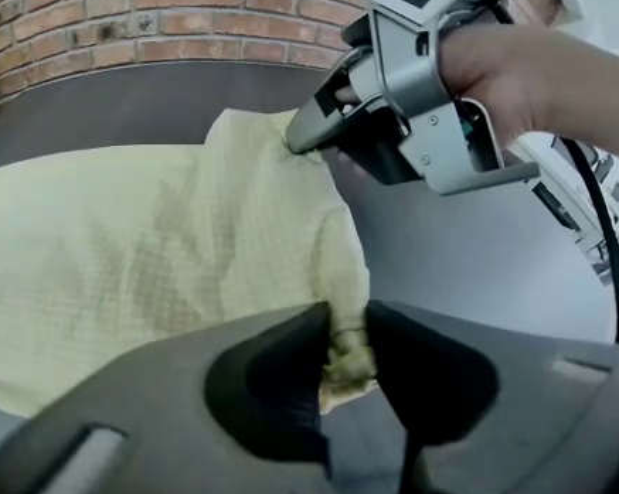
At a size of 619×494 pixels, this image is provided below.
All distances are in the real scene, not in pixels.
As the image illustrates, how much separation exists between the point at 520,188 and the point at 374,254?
0.40 metres

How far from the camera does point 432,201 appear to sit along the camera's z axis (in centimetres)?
22.0

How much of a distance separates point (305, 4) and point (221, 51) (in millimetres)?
218

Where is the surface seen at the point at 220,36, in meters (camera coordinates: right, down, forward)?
(-0.221, -0.438, 0.320)

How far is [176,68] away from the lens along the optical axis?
0.32 meters

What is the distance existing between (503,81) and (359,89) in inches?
3.22

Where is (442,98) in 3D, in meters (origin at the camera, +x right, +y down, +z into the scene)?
(0.062, -0.069, 0.073)

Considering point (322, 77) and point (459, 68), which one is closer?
point (459, 68)

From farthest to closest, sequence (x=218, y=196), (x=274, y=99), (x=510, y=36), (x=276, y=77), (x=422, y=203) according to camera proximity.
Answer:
(x=276, y=77), (x=274, y=99), (x=422, y=203), (x=218, y=196), (x=510, y=36)

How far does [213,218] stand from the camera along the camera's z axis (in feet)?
0.47

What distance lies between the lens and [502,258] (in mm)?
189

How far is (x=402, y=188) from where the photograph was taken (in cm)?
22.4

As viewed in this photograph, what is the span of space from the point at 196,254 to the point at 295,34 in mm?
529

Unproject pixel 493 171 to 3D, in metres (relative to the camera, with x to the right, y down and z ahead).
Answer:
(0.090, -0.033, 0.077)

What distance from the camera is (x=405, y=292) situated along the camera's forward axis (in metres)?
0.16

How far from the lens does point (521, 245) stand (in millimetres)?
205

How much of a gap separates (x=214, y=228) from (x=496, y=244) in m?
0.29

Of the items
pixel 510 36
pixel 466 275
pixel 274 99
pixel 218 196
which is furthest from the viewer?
pixel 274 99

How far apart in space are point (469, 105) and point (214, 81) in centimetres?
41.7

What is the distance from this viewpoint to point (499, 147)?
0.08m

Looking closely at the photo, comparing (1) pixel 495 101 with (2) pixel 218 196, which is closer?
(1) pixel 495 101

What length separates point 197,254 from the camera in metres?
0.14

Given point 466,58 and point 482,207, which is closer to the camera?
point 466,58
